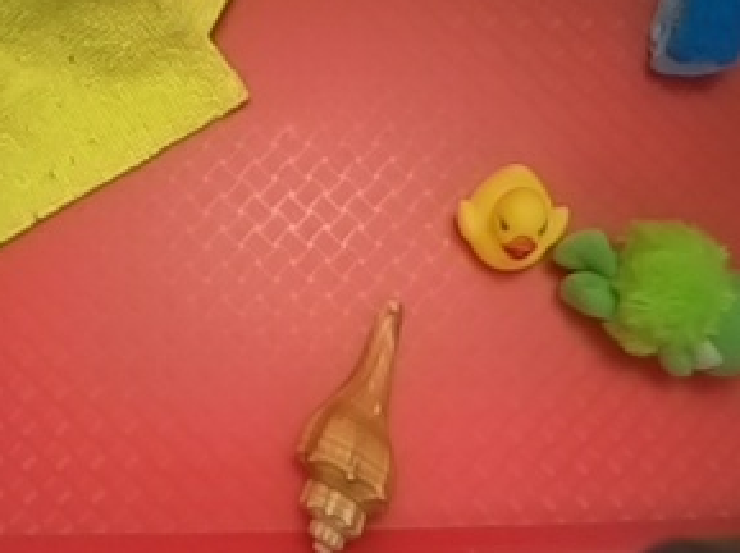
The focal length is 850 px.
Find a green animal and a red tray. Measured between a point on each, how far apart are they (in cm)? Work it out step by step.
Green animal: pixel (661, 290), depth ≈ 25.7 cm
Red tray: pixel (70, 418), depth ≈ 28.0 cm
Offset across the image ≈ 19.2 cm
Depth offset = 28.0 − 25.7 = 2.3 cm
Distance = √(offset across the image² + depth offset²) = √(19.2² + 2.3²) = 19.3 cm
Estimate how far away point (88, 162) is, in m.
0.284
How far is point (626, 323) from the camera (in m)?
0.263
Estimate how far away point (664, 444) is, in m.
0.283
